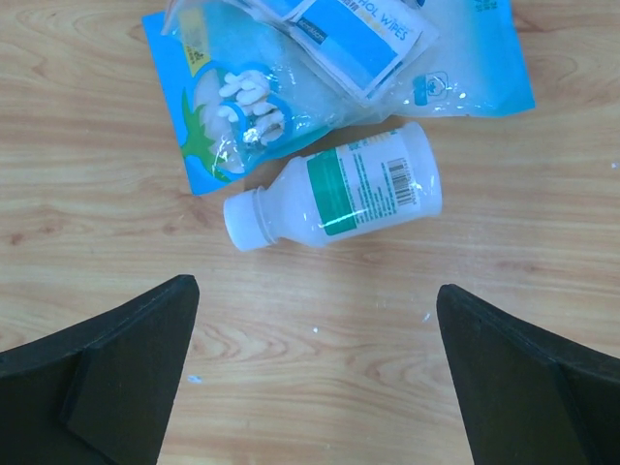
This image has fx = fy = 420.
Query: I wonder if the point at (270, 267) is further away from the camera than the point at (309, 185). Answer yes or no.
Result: Yes.
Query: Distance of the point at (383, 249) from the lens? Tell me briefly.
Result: 23 cm.
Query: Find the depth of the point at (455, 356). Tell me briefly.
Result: About 13 cm.
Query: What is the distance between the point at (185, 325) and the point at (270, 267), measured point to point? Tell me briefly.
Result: approx 10 cm
